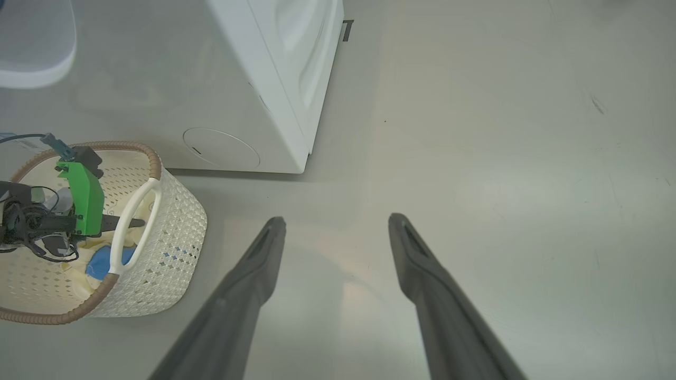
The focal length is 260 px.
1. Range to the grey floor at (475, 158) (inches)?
Roughly 15 in.
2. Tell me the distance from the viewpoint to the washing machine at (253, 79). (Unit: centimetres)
It's about 25 cm away.
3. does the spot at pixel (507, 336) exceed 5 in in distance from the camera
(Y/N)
Y
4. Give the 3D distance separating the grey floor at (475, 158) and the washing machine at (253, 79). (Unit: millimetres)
325 mm
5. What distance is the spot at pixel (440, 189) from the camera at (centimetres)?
About 38 cm.
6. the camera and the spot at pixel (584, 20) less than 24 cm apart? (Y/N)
N
